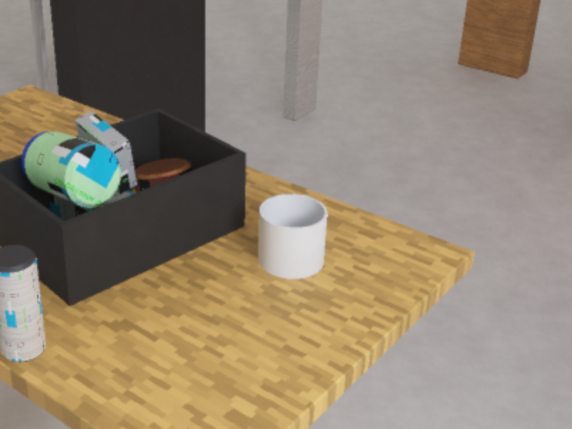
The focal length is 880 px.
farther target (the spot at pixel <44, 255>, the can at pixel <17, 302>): the spot at pixel <44, 255>
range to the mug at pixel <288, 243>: 115.1 cm
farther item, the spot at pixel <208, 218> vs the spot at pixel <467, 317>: the spot at pixel <467, 317>
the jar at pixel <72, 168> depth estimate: 107.2 cm
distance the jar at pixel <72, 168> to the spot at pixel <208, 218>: 22.8 cm
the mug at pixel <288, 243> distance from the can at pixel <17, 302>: 36.2 cm
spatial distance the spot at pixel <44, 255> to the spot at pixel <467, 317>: 130.4 cm
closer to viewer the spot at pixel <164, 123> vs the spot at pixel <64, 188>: the spot at pixel <64, 188>
